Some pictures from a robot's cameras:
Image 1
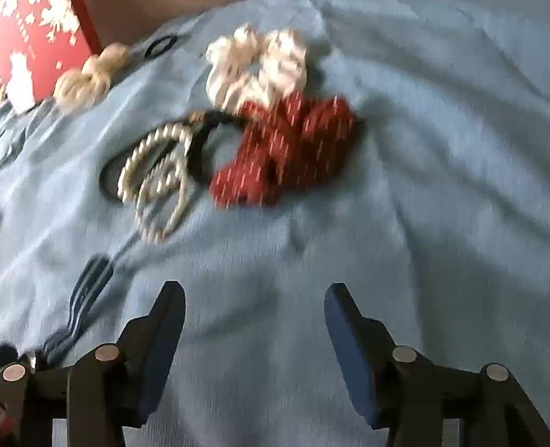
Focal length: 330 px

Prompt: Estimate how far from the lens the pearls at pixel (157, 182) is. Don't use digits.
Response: two hundred thirty-eight millimetres

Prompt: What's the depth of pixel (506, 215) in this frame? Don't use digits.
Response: one hundred thirty-five millimetres

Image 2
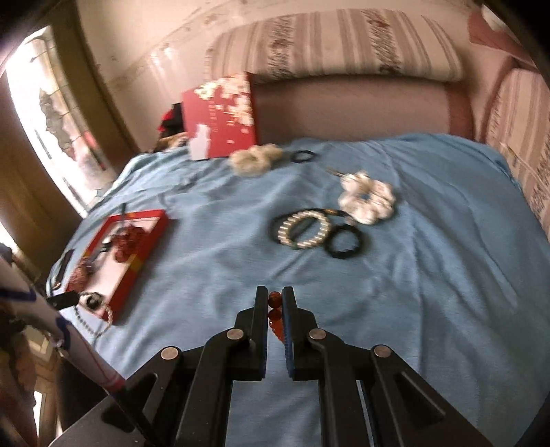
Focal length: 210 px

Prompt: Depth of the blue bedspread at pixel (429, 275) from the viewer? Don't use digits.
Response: two hundred two millimetres

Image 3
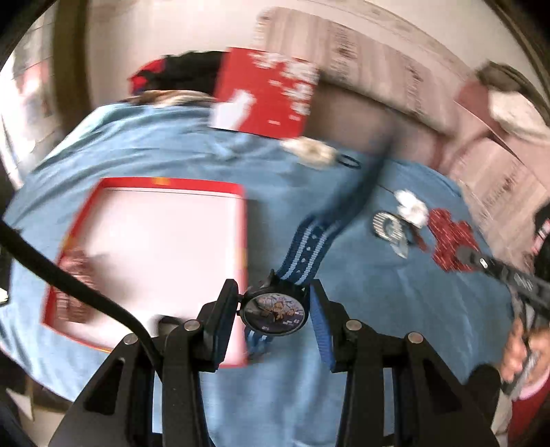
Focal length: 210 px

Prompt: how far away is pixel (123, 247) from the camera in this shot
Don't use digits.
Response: two hundred forty-one millimetres

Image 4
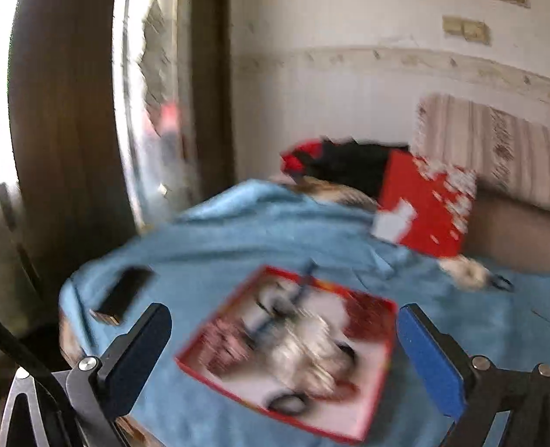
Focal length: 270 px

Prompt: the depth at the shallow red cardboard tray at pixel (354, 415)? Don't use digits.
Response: two hundred sixty-four millimetres

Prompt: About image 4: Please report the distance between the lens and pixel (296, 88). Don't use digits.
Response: one thousand seventy-nine millimetres

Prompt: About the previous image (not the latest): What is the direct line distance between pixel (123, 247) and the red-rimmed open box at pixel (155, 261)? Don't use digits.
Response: fifty-nine millimetres

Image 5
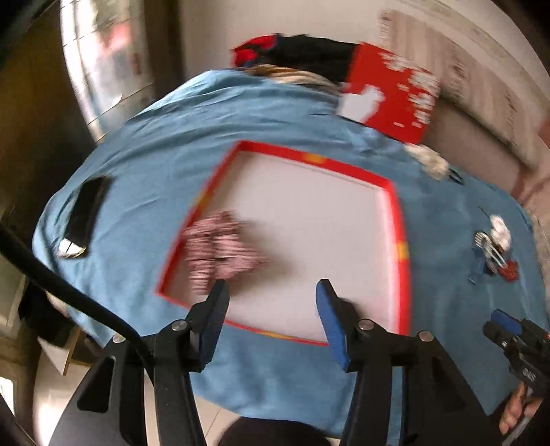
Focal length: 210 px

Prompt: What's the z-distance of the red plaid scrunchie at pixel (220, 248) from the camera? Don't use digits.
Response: two hundred eighteen millimetres

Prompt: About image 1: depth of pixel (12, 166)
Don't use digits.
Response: three hundred fifty-seven millimetres

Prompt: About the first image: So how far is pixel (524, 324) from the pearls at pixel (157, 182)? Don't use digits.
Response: two hundred fifty millimetres

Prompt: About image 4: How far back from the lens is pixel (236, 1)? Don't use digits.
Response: one thousand eight millimetres

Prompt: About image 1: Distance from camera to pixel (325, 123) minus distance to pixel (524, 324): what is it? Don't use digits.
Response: sixty-five millimetres

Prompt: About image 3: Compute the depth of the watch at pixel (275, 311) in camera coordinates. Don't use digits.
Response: one hundred thirteen millimetres

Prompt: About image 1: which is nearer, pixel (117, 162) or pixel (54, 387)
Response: pixel (54, 387)

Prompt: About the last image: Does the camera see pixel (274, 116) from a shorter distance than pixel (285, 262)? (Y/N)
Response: N

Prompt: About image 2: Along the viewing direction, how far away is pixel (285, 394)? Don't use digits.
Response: one hundred sixty-eight millimetres

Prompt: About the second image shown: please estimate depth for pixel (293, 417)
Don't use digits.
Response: one hundred forty-eight millimetres

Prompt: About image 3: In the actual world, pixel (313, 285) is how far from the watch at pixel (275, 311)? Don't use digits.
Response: twenty-six millimetres

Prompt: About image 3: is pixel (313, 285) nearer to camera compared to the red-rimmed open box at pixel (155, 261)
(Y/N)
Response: Y

